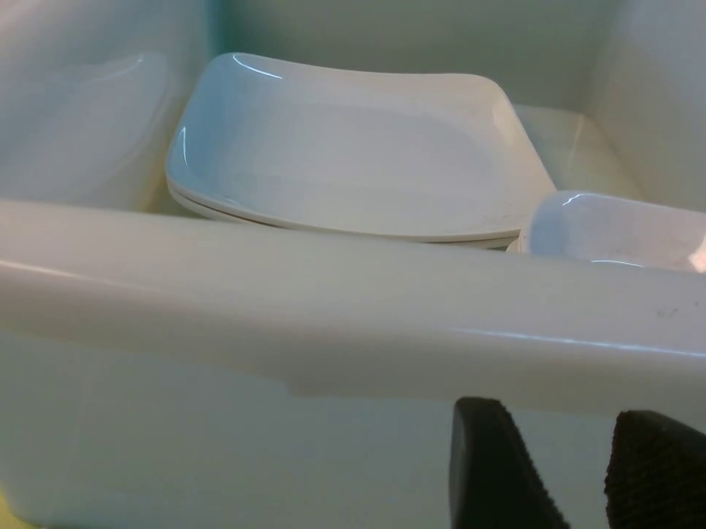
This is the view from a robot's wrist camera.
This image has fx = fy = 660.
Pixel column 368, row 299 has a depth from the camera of 12 cm.
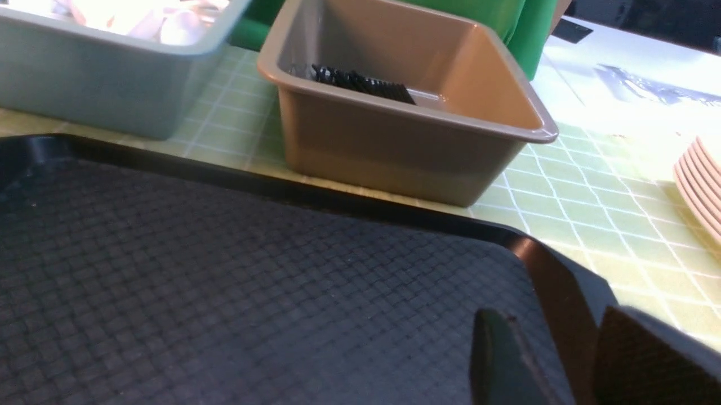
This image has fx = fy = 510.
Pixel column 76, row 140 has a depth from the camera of 37 cm.
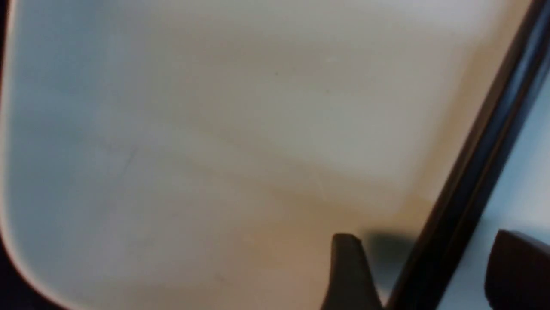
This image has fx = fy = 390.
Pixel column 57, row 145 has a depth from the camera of 12 cm.
